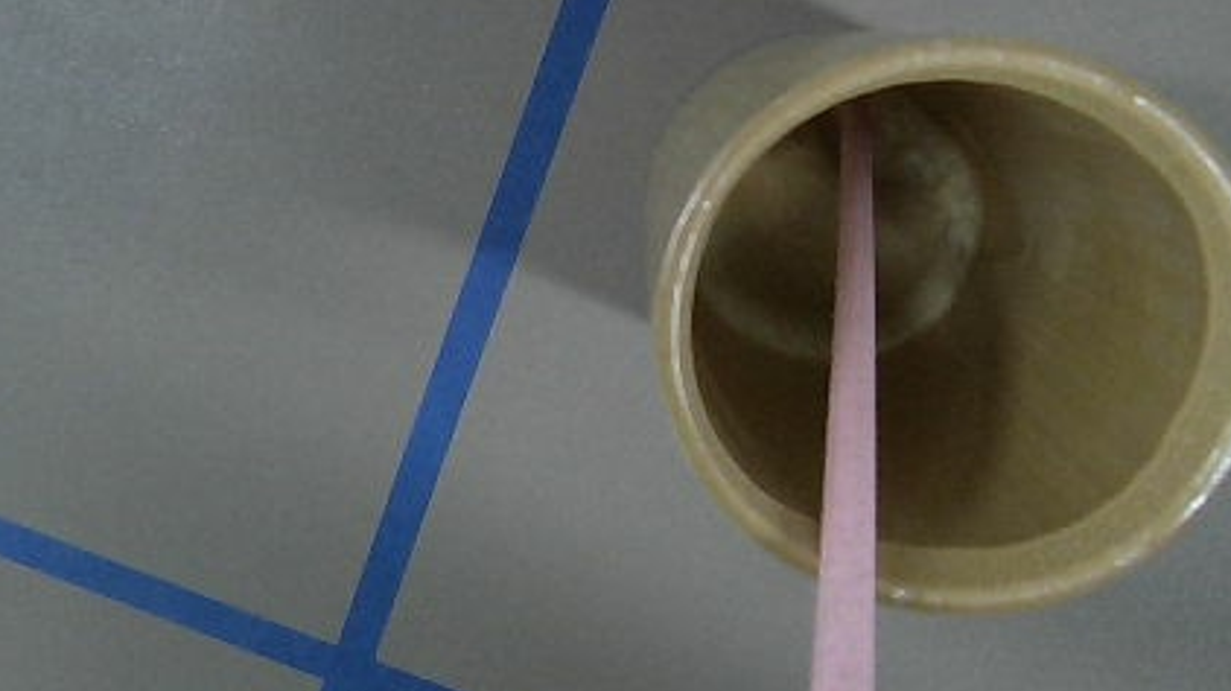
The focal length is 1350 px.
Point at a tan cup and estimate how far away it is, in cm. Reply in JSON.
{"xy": [1074, 293], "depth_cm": 23.8}
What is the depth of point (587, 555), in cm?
32.9
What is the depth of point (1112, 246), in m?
0.219
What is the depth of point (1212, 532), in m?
0.311
